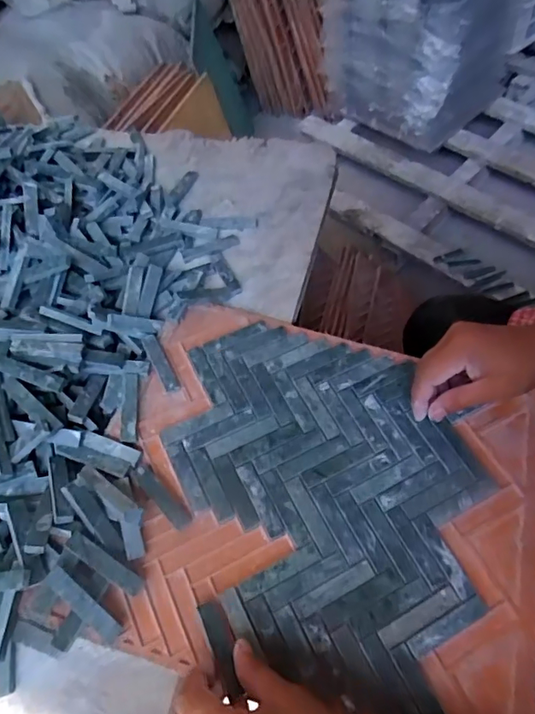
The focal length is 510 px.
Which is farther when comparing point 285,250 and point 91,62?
point 91,62

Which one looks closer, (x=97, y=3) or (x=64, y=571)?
(x=64, y=571)

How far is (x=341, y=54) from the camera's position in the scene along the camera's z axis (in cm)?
117.9

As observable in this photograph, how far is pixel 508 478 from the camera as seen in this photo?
1.349ft

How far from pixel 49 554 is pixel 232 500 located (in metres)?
0.135

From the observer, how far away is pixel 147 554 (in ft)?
1.268

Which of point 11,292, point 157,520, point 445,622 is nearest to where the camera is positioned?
point 445,622

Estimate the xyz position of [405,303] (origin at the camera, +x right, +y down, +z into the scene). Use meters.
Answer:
(0.219, -0.085, 0.807)

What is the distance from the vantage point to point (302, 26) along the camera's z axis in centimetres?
135.0

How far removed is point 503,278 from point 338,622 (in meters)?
0.784

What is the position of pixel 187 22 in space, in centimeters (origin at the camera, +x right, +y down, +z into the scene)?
(-18.5, -77.6, 121.4)

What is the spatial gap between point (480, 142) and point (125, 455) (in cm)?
118.6

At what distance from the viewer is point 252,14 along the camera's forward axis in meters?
1.325

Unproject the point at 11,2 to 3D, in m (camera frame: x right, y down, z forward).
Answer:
(-0.487, -0.676, 1.010)

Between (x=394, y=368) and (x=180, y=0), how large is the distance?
116.0 cm

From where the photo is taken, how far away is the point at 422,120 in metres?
1.145

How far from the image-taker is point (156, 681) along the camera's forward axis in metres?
0.349

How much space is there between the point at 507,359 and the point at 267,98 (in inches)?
52.44

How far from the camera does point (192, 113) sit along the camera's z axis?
1055 mm

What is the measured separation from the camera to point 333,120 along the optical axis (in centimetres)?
138.5

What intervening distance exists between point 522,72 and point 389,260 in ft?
2.361

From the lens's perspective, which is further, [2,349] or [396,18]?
[396,18]

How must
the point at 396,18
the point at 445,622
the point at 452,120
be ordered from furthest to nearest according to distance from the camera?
the point at 452,120
the point at 396,18
the point at 445,622
